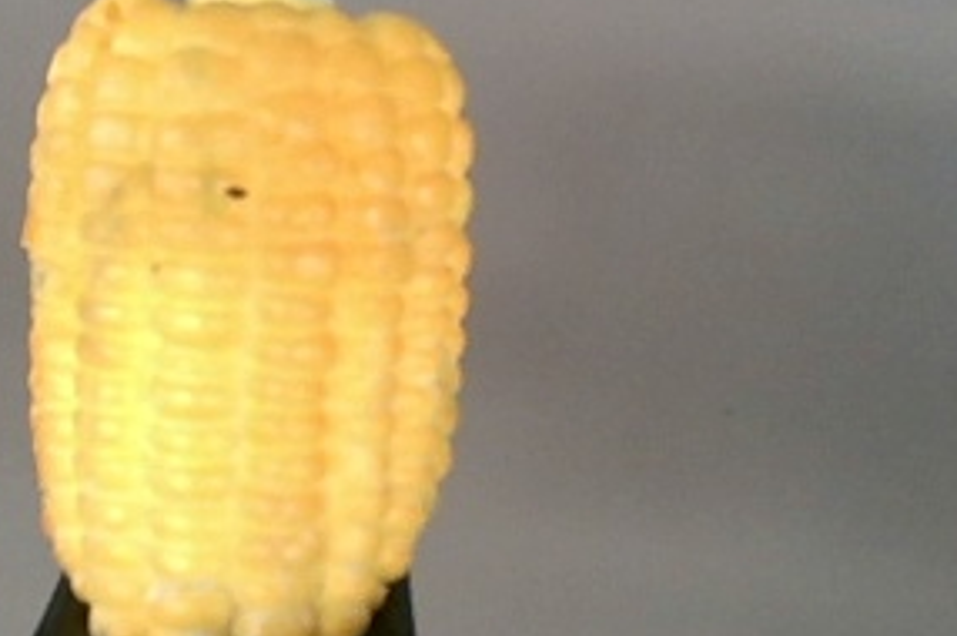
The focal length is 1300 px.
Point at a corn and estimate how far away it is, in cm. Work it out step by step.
Position in the image: (252, 152)
Edge pixels: (38, 458), (446, 458)
Size in pixels = 446 − 38 = 408 px
Physical size ≈ 4.0 cm
Distance = focal length × physical size ÷ size in pixels = 1300 × 4.0 ÷ 408 = 12.7 cm
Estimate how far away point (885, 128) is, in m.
0.48
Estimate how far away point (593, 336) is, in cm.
51.1
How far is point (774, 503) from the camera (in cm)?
52.1
